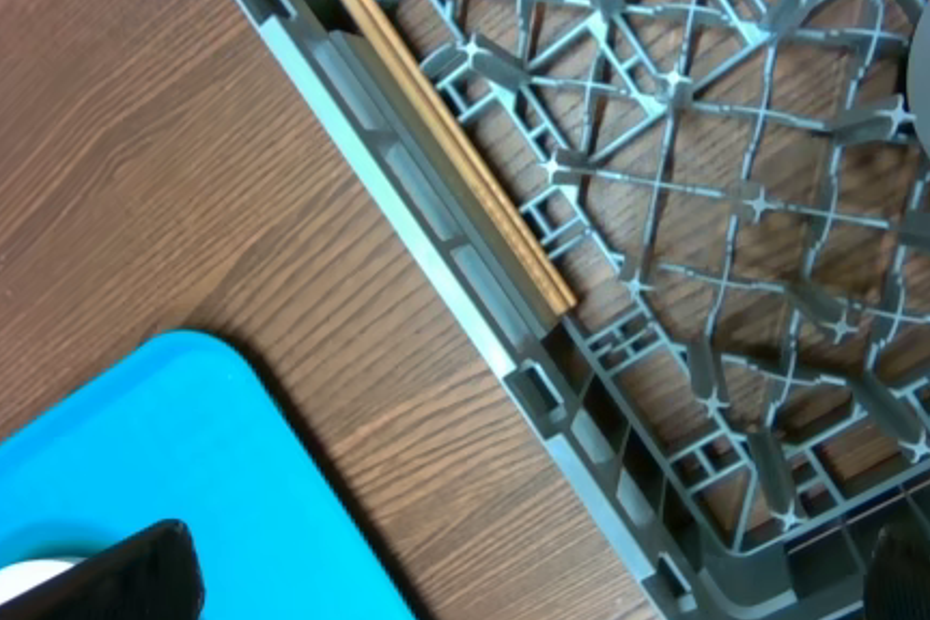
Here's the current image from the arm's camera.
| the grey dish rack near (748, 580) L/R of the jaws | right |
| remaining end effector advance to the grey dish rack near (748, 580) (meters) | 0.170 |
